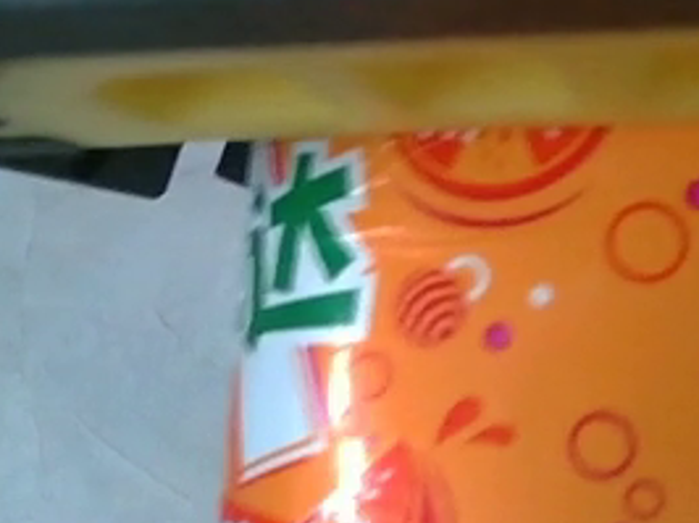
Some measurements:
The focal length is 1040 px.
### what's the gap in depth from the spot at pixel <658, 413> to the spot at pixel <237, 287>
Measure in millimeters. Return JSON.
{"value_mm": 382}

### From the camera's viewpoint, is the spot at pixel <180, 329> closer in than the spot at pixel <261, 487>? Return JSON.
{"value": false}

### How much farther into the scene does the spot at pixel <98, 505> lie than the spot at pixel <413, 272>? Measure in millimeters. Return JSON.
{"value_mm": 351}

